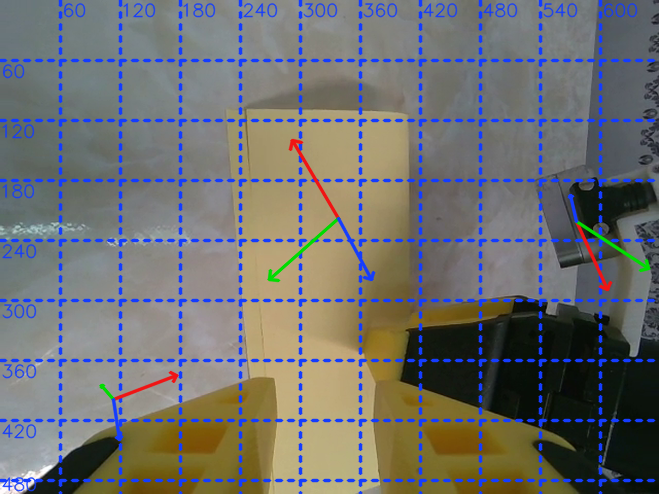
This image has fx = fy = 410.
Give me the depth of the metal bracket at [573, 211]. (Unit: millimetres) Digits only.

152

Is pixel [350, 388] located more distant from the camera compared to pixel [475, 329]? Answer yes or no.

Yes.

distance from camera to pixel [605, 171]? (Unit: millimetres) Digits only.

556

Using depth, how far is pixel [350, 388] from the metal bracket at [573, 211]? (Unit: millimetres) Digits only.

126

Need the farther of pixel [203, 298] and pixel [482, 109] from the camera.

pixel [482, 109]

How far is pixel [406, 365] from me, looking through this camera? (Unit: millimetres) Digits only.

147

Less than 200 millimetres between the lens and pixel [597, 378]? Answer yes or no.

Yes.

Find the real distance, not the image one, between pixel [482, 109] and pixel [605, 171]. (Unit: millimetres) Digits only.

377

